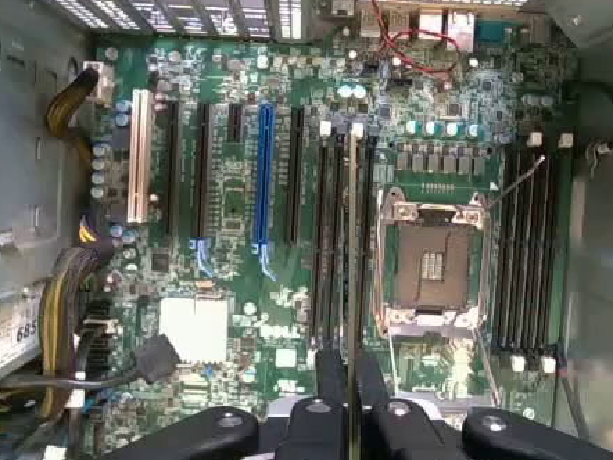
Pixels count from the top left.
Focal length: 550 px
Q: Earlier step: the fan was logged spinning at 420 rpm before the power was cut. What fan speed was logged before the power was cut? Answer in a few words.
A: 420 rpm
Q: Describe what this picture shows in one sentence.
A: A black gripper holds a thin, upright strip over a green computer motherboard inside a metal case, with cables on the left.
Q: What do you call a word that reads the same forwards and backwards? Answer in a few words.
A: A palindrome
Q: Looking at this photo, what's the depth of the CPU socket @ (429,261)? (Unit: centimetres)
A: 36.8 cm
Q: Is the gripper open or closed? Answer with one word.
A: Closed
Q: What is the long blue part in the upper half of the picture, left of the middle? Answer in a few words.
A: An expansion card slot
